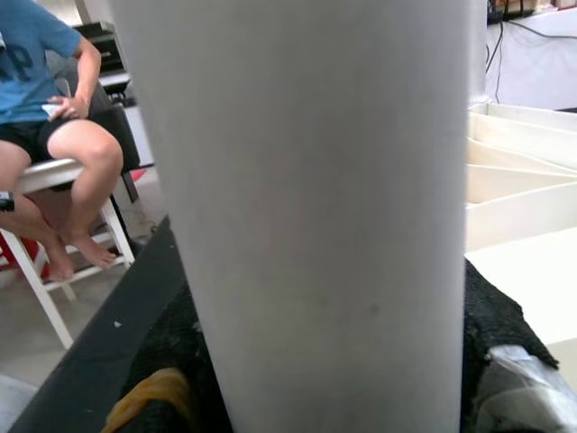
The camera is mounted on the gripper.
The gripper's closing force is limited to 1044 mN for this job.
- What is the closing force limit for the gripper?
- The closing force limit is 1044 mN.
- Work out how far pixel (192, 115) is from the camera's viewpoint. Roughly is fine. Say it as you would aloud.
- five centimetres
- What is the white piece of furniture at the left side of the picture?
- A tall stool or chair
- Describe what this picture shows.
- A large, smooth pale grey object fills the middle of the view, with a seated person in a blue top on the left and white divider-like panels on the right.
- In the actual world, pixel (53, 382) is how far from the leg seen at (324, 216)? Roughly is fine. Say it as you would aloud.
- twenty-five centimetres
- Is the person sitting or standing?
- Sitting
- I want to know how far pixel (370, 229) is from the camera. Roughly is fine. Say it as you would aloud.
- five centimetres
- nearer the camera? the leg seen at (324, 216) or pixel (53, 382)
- the leg seen at (324, 216)
